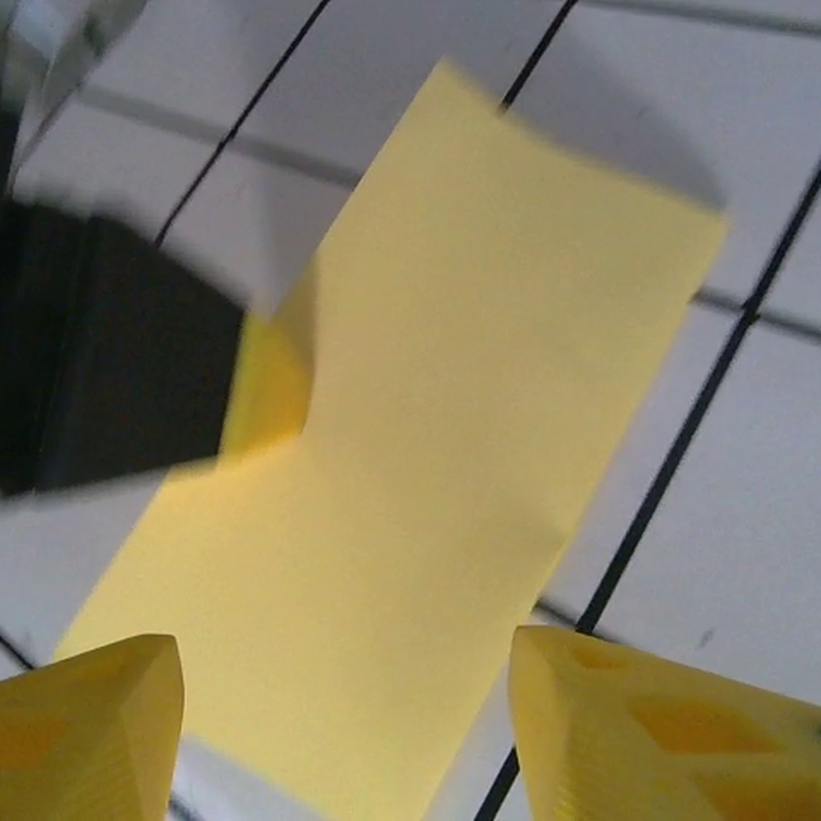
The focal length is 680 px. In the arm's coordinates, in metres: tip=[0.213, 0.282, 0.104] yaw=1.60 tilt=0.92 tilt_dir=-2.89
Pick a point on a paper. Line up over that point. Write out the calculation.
Paper: at (344, 580)
Where the gripper would land: (444, 693)
Gap right in the image ≈ -0.026 m
Gap up in the image ≈ 0.032 m
Image right, in the arm's axes = (cos(yaw), sin(yaw)) = (cos(1.60), sin(1.60)) = (-0.029, 1.000)
Image up, in the arm's axes = (-sin(yaw), cos(yaw)) = (-1.000, -0.029)
Move = gap right * image right + gap up * image up = -0.026 * (-0.029, 1.000) + 0.032 * (-1.000, -0.029) = (-0.031, -0.027) m
New position = tip + move = (0.213, 0.282) + (-0.031, -0.027) = (0.182, 0.255) m
Distance to move = sqrt((-0.031)^2 + (-0.027)^2) = 0.041 m
Lined up to begin with (within 0.02 m)? 0.041 >= 0.02, so no
